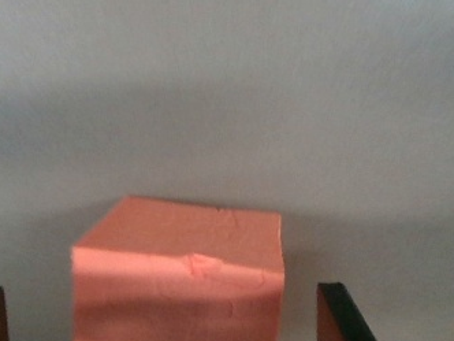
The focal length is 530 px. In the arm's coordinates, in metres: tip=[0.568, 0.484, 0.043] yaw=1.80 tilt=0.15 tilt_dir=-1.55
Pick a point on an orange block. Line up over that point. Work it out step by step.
Orange block: at (178, 319)
Where the gripper would land: (162, 293)
Error right in the image ≈ 0.008 m
Error up in the image ≈ -0.002 m
Image right, in the arm's axes = (cos(yaw), sin(yaw)) = (cos(1.80), sin(1.80)) = (-0.227, 0.974)
Image up, in the arm's axes = (-sin(yaw), cos(yaw)) = (-0.974, -0.227)
Move = error right × image right + error up × image up = 0.008 × (-0.227, 0.974) + (-0.002) × (-0.974, -0.227) = (0.000, 0.008) m
Target = tip + move = (0.568, 0.484) + (0.000, 0.008) = (0.568, 0.492) m
Distance to move = √(0.000² + 0.008²) = 0.008 m
Already lined up (within 0.02 m)? 0.008 < 0.02, so yes
